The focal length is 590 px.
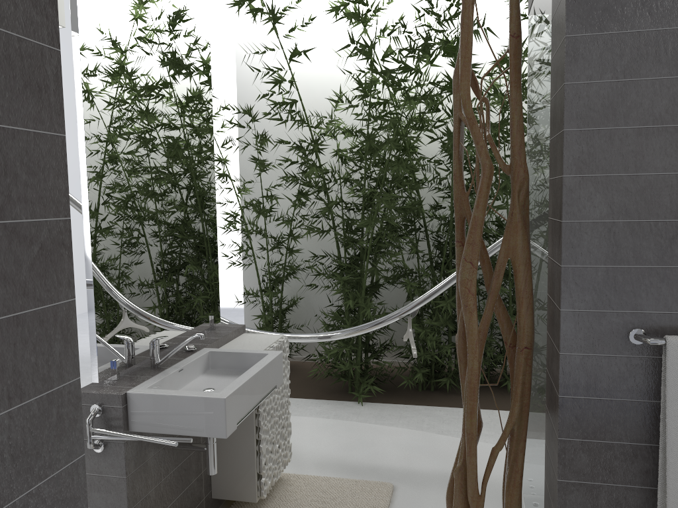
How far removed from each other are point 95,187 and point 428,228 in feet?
13.6

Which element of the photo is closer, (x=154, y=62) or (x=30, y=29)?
(x=30, y=29)

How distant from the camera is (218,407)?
6.80ft

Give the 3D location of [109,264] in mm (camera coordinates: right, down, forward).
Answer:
(-884, 40, 2261)

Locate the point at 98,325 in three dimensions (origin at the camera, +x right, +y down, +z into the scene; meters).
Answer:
(-0.90, 0.27, 2.19)

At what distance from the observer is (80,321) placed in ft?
27.9

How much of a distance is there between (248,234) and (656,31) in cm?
460

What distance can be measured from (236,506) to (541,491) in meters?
1.50

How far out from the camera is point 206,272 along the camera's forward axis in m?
3.10

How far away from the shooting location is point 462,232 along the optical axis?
2.05 m

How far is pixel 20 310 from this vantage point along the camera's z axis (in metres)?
0.85

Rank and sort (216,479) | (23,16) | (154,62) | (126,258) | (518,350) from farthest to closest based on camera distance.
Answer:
(216,479) → (154,62) → (126,258) → (518,350) → (23,16)

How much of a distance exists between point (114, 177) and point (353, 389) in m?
3.60

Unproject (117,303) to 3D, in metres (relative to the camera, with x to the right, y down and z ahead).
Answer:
(-0.87, 0.19, 2.31)

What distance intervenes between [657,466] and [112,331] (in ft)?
6.33

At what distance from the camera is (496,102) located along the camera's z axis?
4.80m

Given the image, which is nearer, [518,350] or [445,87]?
[518,350]

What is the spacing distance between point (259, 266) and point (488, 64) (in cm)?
310

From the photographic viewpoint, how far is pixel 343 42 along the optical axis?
233 inches

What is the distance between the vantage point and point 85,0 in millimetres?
2116

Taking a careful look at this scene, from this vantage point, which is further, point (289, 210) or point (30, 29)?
point (289, 210)

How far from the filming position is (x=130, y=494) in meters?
2.18

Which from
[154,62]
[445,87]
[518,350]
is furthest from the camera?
[445,87]
